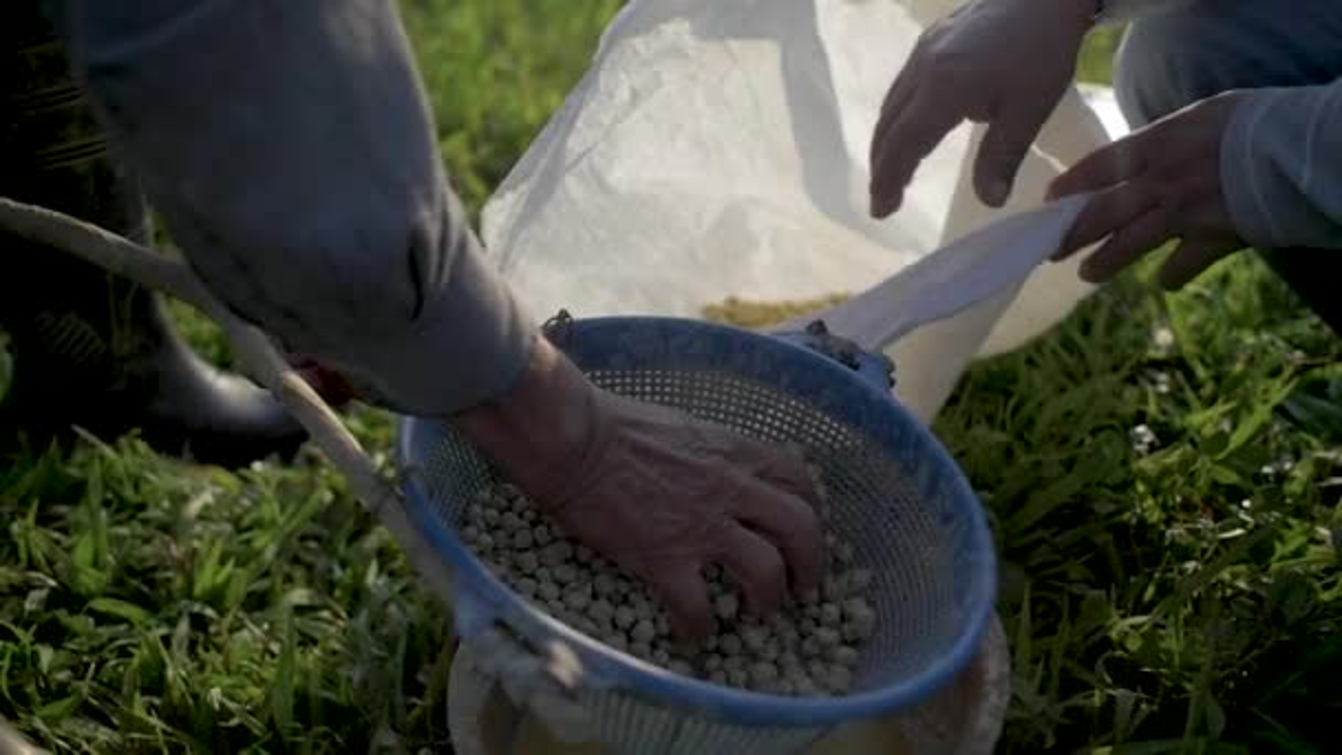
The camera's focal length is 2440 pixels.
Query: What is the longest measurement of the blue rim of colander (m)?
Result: 0.29 metres
